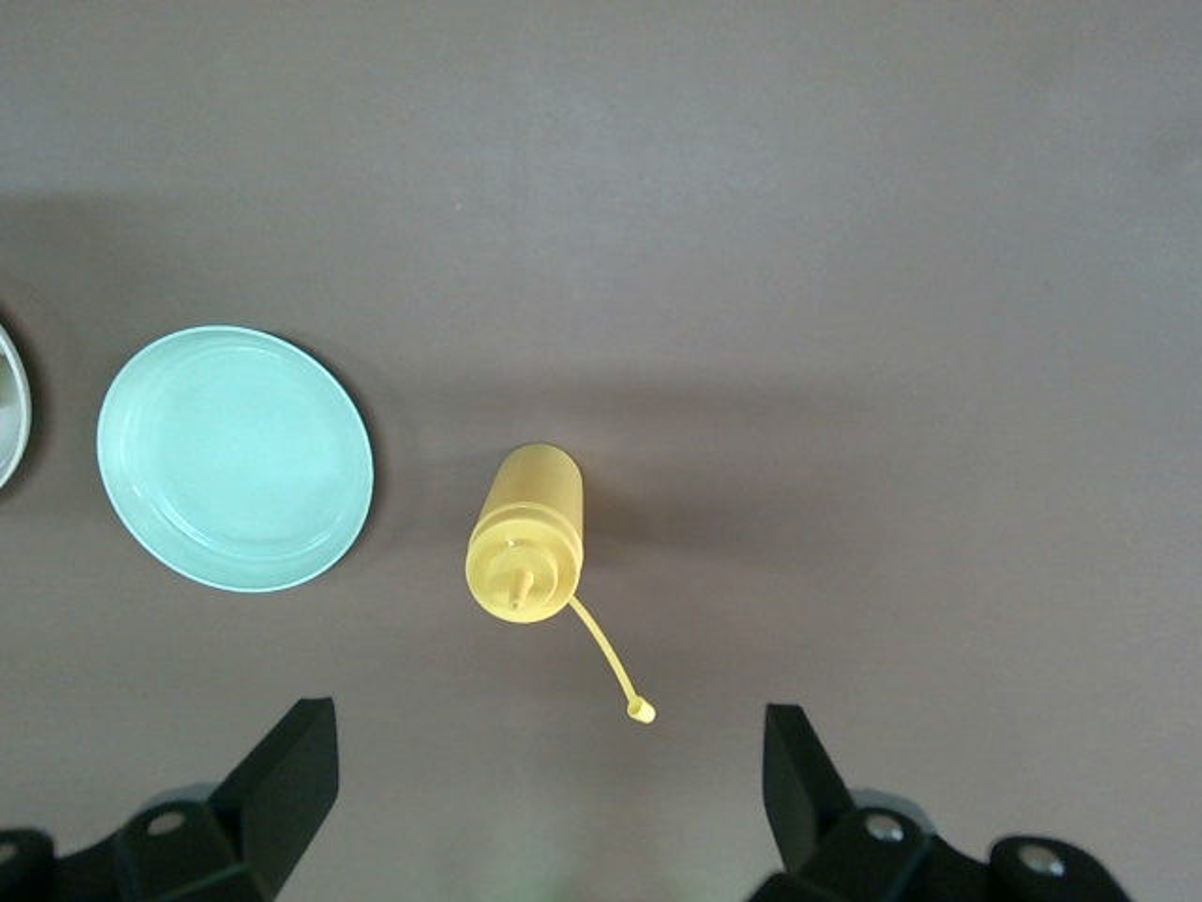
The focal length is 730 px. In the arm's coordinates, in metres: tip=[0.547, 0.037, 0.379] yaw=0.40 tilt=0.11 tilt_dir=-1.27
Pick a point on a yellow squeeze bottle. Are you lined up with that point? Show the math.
Yellow squeeze bottle: at (528, 536)
Spot straight below the gripper: (591, 418)
Error right in the picture ≈ -0.031 m
Error up in the picture ≈ -0.035 m
Picture right, in the arm's axes = (cos(yaw), sin(yaw)) = (cos(0.40), sin(0.40)) = (0.921, 0.389)
Picture up, in the arm's axes = (-sin(yaw), cos(yaw)) = (-0.389, 0.921)
Move = error right · picture right + error up · picture up = -0.031 · (0.921, 0.389) + (-0.035) · (-0.389, 0.921) = (-0.015, -0.044) m
New position = tip + move = (0.547, 0.037) + (-0.015, -0.044) = (0.532, -0.007) m
Distance to move = √((-0.015)² + (-0.044)²) = 0.046 m
Lined up (within 0.02 m)? 0.046 ≥ 0.02, so no
